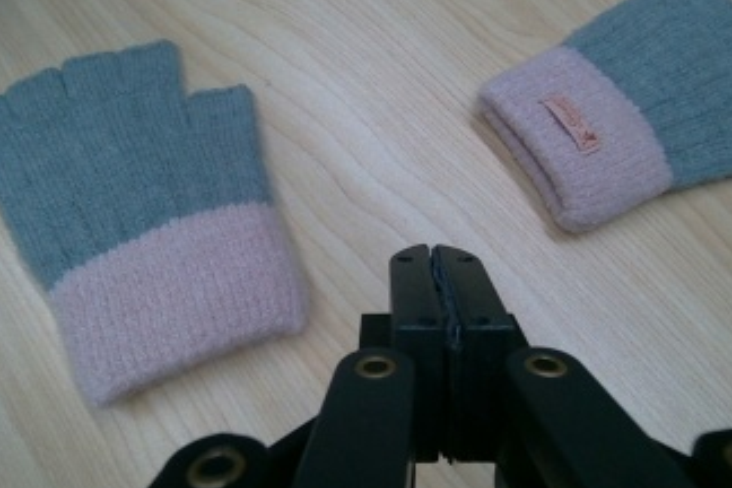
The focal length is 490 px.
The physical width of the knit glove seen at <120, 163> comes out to 9 cm.
